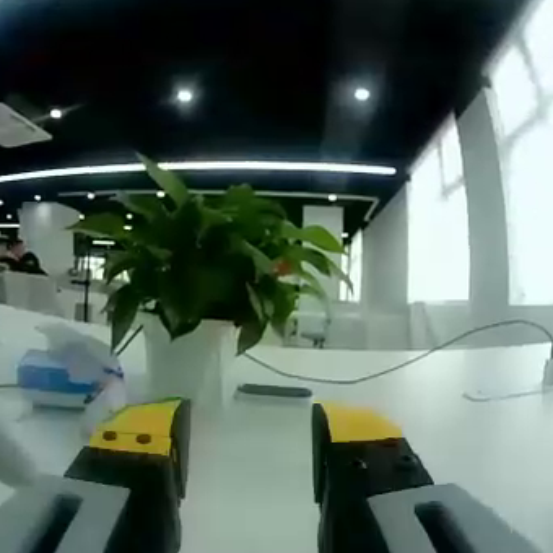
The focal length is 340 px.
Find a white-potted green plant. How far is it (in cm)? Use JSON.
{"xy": [218, 269], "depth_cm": 38.4}
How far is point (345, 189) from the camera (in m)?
5.10
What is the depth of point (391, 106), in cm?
304.3
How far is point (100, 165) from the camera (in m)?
4.31
